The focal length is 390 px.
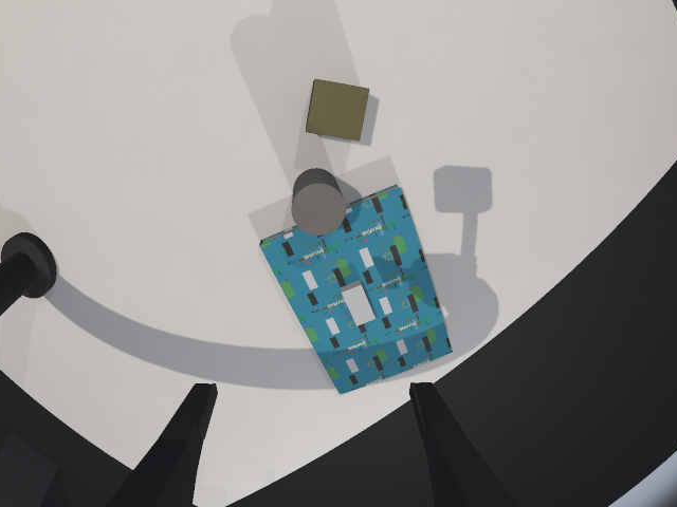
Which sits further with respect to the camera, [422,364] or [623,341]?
[623,341]

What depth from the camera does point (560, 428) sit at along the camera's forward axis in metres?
2.011

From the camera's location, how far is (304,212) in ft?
1.138

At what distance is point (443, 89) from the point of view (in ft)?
1.262

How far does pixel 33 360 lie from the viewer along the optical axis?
1.550ft

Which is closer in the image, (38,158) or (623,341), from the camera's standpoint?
(38,158)

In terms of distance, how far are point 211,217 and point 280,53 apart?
0.629 ft

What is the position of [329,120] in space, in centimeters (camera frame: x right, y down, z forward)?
(-0.8, -12.0, 34.1)

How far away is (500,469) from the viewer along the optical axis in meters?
2.101

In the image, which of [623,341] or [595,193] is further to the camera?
[623,341]

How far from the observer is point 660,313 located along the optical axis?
1752 millimetres

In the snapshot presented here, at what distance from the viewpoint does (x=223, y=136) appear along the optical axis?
0.385 metres

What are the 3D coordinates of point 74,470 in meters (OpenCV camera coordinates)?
(-1.689, 1.409, 1.847)

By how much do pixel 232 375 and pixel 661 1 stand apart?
824 millimetres

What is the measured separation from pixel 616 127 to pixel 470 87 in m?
0.229

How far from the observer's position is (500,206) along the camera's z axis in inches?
17.43

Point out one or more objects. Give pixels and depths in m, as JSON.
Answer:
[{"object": "book", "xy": [386, 282], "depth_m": 0.449}, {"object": "block", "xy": [336, 110], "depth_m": 0.338}, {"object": "cylinder", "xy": [317, 202], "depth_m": 0.344}]

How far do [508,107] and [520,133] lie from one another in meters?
0.035
